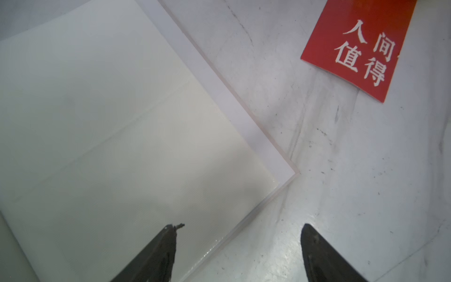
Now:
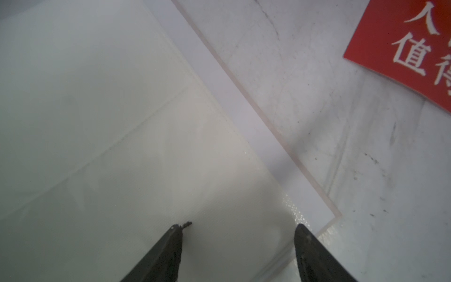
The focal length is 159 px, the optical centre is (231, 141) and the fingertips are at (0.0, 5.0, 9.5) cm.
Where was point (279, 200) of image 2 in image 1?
[254, 164]
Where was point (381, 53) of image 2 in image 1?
[327, 55]
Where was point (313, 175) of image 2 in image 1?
[279, 145]
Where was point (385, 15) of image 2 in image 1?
[329, 28]
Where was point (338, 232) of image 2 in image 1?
[298, 186]
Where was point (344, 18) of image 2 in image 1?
[301, 30]
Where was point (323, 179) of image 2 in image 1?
[287, 148]
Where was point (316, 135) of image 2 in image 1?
[281, 116]
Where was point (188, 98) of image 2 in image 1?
[184, 89]
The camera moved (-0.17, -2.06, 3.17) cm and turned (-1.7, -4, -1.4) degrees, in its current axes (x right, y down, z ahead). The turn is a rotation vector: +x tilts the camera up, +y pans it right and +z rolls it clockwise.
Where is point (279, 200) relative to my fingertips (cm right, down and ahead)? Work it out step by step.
Match in image 1: (254, 164)
Lens distortion: small
Without the rotation = (254, 164) rotated by (1.7, 4, 1.4) degrees = (265, 160)
Parallax in y = 160 - 200 = -40 px
Pixels from centre = 160 - 141 = 19 px
Depth = (focal length * move down - pixels from centre * move ahead) / parallax = (159 * (-2.06) - 19 * 3.17) / (-40) = (-327.54 - 60.23) / (-40) = -387.77 / (-40) = 9.7 cm
Right of the camera ≈ 2.9 cm
Down from the camera ≈ 3.4 cm
From the fingertips = (right, down, depth) - fingertips = (2.9, 3.4, 9.7) - (0.0, 5.0, 9.5) = (2.9, -1.6, 0.2) cm
Between the fingers? maybe
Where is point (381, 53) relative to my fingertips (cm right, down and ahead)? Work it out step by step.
Match in image 1: (327, 55)
Lens distortion: small
Without the rotation = (327, 55) rotated by (1.7, 4, 1.4) degrees = (347, 47)
Parallax in x = 347 - 381 = -34 px
Pixels from centre = 347 - 231 = 116 px
Depth = (focal length * move right - pixels from centre * move ahead) / parallax = (159 * (-0.17) - 116 * 3.17) / (-34) = (-27.03 - 367.72) / (-34) = -394.75 / (-34) = 11.6 cm
Right of the camera ≈ 11.0 cm
Down from the camera ≈ -6.1 cm
From the fingertips = (right, down, depth) - fingertips = (11.0, -6.1, 11.6) - (0.0, 5.0, 9.5) = (11.0, -11.1, 2.1) cm
Between the fingers? no
